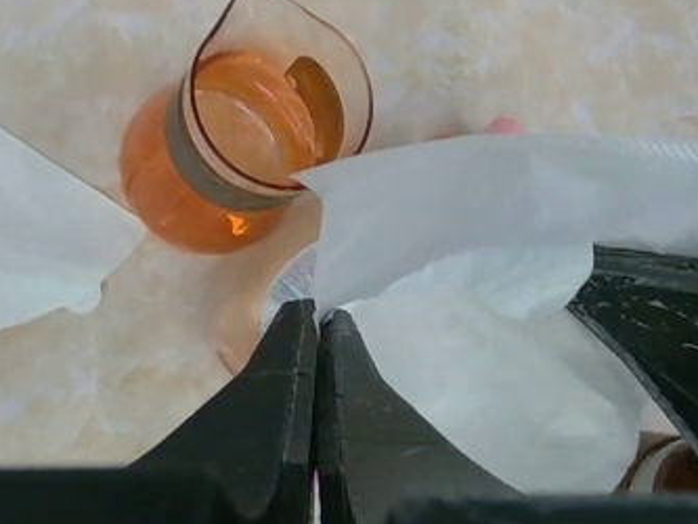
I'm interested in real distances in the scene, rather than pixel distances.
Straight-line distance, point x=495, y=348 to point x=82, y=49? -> Around 0.302 m
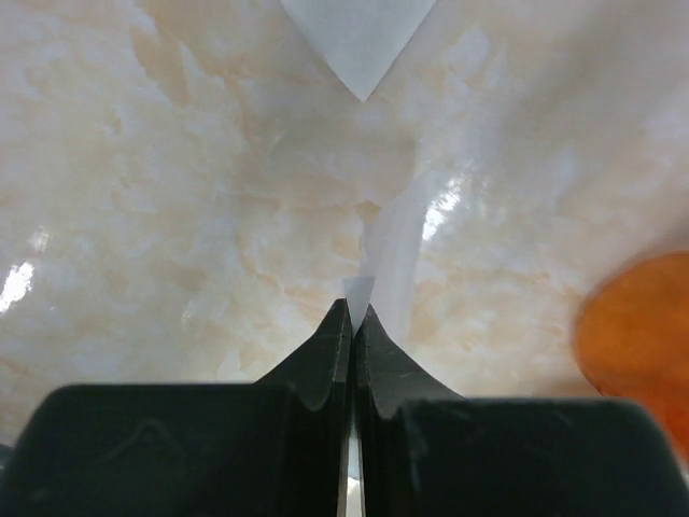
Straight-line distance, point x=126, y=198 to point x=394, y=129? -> Around 0.117 m
